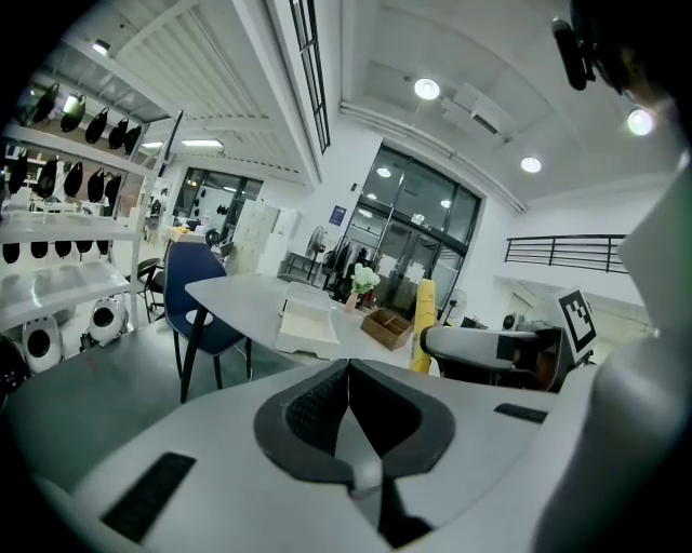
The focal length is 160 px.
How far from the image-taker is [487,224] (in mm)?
3771

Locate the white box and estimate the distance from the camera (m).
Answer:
[305, 325], 0.588 m

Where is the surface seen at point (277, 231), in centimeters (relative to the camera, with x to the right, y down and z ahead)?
(-154.6, -105.9, 349.2)

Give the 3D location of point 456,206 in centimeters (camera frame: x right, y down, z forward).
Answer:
(333.4, -213.5, 410.6)

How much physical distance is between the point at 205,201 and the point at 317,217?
3.615 metres

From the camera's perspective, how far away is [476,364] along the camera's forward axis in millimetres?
97

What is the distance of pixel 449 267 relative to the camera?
13.943 ft

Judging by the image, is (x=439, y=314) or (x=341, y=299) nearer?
(x=341, y=299)

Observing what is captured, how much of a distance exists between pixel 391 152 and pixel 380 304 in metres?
4.371

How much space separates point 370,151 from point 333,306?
175.93 inches

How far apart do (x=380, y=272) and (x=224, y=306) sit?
399.4 centimetres

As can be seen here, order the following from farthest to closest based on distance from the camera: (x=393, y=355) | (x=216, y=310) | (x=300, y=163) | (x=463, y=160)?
(x=463, y=160)
(x=300, y=163)
(x=393, y=355)
(x=216, y=310)

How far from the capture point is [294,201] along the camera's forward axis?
375.7 cm

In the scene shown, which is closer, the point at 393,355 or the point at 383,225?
the point at 393,355

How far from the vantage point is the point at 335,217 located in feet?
12.546

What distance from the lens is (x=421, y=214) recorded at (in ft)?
13.568

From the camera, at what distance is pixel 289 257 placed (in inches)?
147.24

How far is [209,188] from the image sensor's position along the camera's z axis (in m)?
3.711
